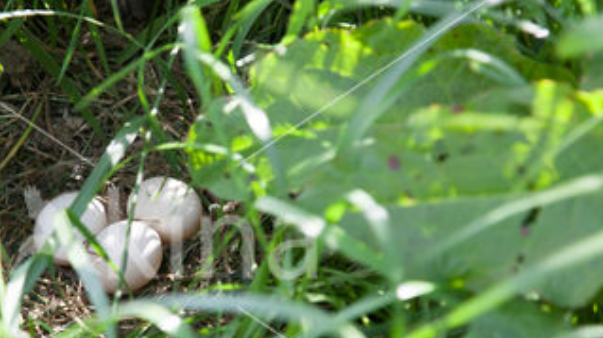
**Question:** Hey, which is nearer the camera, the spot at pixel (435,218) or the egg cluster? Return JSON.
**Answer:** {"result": "spot at pixel (435,218)"}

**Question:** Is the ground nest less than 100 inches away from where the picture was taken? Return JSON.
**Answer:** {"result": true}

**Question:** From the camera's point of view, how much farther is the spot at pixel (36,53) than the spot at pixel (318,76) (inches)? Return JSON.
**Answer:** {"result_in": 10.3}

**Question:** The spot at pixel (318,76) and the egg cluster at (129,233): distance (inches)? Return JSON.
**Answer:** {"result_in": 7.0}

